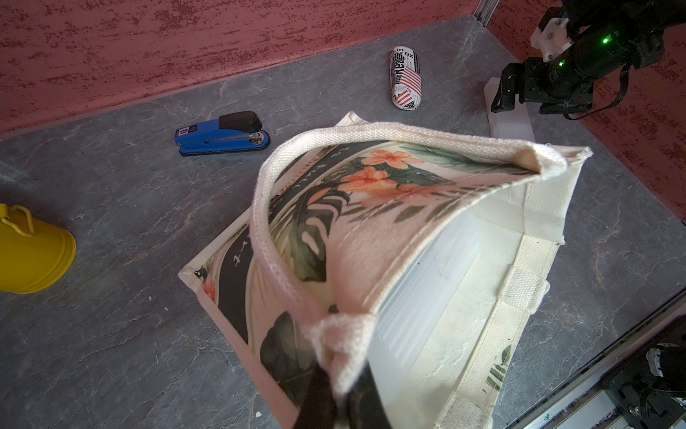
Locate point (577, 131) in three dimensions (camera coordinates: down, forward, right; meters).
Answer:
(-0.165, 0.518, 0.513)

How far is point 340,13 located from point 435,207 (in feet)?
1.977

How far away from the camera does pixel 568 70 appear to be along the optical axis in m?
0.330

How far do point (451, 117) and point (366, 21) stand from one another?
300 mm

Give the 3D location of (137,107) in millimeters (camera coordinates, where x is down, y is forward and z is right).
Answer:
(-194, 471, -397)

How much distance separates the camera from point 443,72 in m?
0.562

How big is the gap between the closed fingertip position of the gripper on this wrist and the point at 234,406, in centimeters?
29.9

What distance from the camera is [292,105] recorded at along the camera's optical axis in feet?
1.629

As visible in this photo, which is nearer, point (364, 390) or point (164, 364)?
point (364, 390)

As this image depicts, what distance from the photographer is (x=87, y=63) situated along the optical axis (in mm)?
422

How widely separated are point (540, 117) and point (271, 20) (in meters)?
0.602

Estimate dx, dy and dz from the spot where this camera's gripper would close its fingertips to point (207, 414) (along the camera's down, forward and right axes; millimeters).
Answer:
(181, 199, -163)

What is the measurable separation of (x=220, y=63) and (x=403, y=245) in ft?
1.966

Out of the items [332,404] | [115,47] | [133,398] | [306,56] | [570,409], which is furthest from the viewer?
[306,56]

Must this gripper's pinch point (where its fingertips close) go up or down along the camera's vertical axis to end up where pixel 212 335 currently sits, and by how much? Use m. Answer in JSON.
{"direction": "down", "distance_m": 0.105}

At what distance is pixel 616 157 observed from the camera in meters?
0.507

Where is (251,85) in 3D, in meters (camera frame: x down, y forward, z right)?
(-0.253, 0.511, -0.189)

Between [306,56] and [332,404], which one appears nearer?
[332,404]

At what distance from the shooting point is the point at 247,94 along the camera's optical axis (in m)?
0.501

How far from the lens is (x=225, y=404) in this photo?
299 millimetres

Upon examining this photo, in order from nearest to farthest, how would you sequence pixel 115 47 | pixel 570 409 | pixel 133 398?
pixel 133 398 < pixel 570 409 < pixel 115 47

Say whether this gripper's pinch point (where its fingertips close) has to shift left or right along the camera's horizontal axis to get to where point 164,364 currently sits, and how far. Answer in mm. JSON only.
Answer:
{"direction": "left", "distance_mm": 228}

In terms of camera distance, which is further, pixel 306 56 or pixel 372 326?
pixel 306 56

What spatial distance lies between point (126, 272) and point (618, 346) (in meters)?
0.733

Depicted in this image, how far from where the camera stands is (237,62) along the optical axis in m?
0.527

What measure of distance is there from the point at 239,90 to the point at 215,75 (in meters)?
0.071

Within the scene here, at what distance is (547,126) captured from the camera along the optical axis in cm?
51.7
